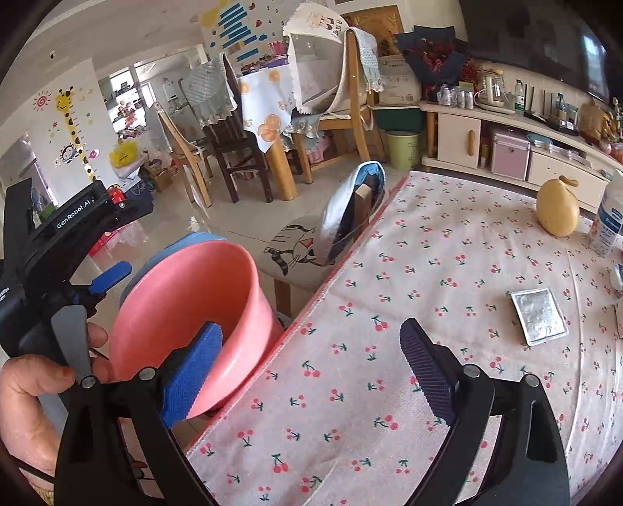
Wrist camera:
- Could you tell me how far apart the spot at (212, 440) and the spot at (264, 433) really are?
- 5.1 cm.
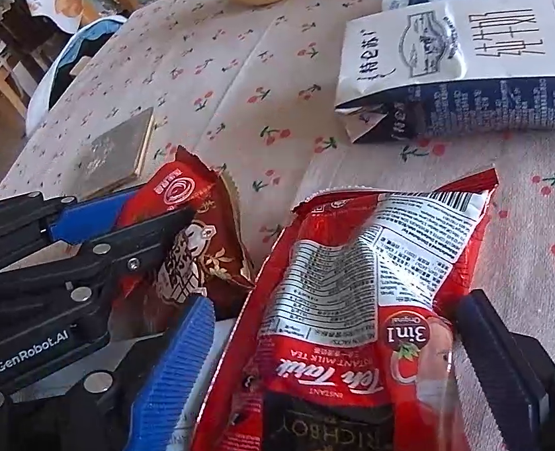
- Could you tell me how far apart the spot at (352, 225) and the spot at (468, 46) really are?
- 8.6 cm.
